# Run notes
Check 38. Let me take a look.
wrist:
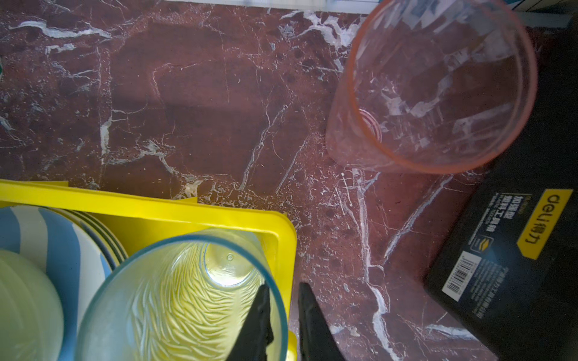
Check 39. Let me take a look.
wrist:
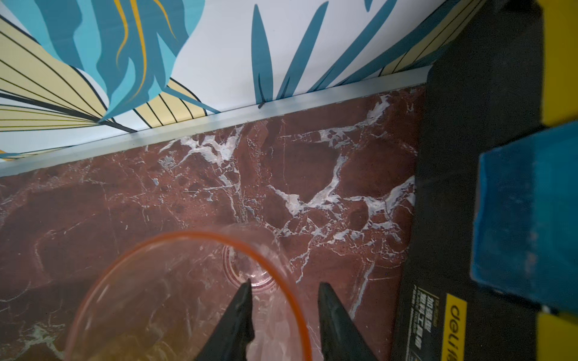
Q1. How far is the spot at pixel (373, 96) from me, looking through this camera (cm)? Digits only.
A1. 23.4

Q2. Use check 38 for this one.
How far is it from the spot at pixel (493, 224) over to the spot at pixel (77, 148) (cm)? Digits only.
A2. 44.5

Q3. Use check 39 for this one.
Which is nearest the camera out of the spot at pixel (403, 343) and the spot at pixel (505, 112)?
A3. spot at pixel (505, 112)

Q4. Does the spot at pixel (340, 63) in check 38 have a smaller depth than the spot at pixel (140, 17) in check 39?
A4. no

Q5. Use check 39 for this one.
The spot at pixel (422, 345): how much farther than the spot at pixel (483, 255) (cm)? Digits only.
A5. 4.6

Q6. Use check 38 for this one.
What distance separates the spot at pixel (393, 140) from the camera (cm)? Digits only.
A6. 23.0

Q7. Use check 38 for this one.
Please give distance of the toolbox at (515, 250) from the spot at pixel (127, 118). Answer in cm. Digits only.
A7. 39.3

